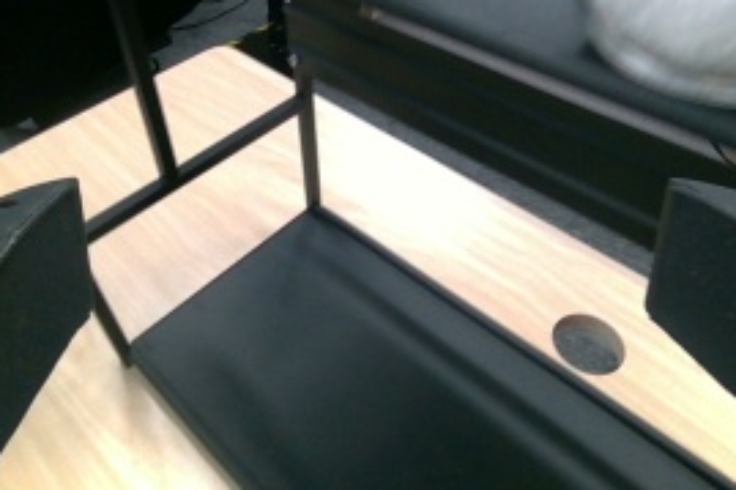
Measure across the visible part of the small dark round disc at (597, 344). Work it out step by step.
Physical size ≈ 4.7 cm
Edges: (554, 344), (622, 344)
Size in pixels = 622 - 554 = 68 px
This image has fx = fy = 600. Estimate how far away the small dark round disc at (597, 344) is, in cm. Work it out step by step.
Distance from the camera = focal length × physical size / size in pixels = 600 × 4.7 / 68 = 41.5 cm
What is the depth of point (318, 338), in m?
0.411
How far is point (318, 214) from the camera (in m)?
0.498
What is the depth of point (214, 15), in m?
1.892
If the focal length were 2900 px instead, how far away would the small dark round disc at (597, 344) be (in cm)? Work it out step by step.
Distance from the camera = focal length × physical size / size in pixels = 2900 × 4.7 / 68 = 200.4 cm
